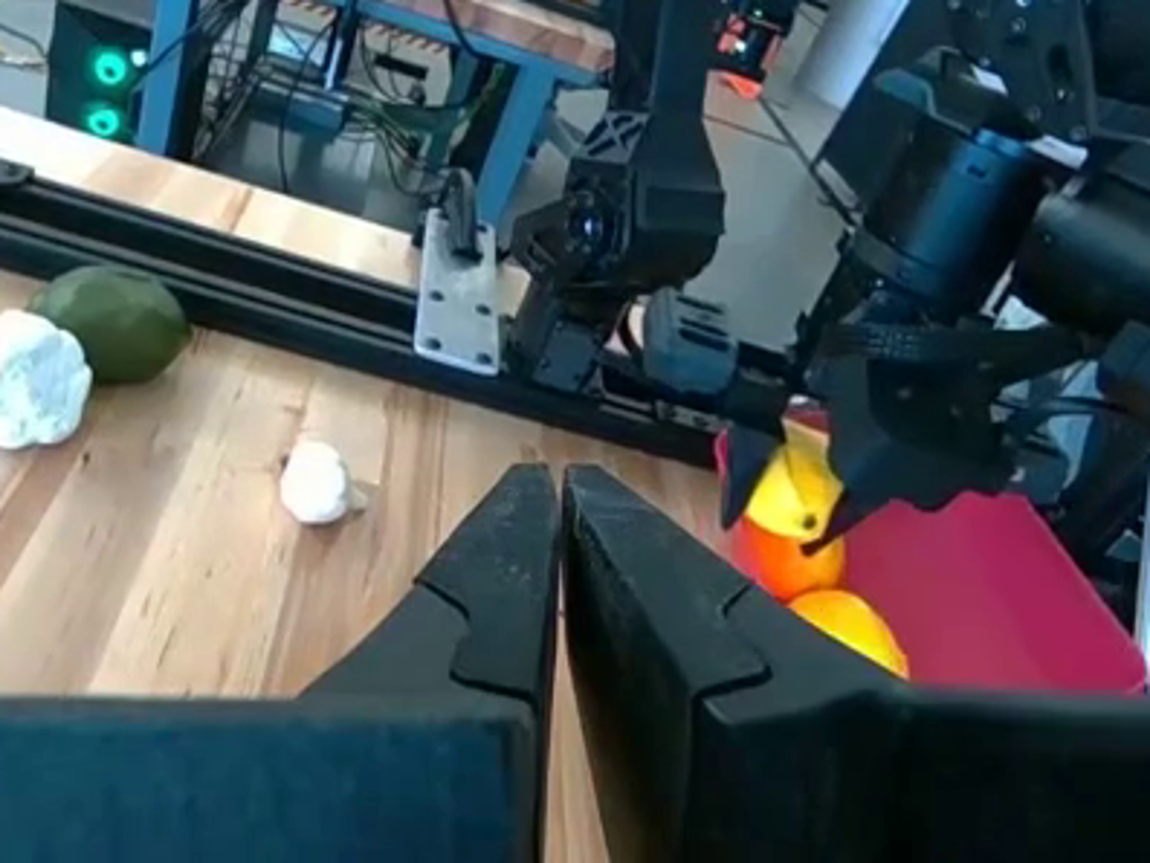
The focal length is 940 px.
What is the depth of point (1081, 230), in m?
0.305
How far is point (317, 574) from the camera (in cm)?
40.3
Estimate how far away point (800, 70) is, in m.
4.772
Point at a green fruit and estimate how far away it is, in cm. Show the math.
Pixel: (108, 302)
Edges: (72, 273), (164, 369)
Size in the image = sqrt((164 - 72)^2 + (369 - 273)^2) = 133 px
Physical size ≈ 6.1 cm
Distance = focal length * physical size / size in the image = 940 * 6.1 / 133 = 43.1 cm
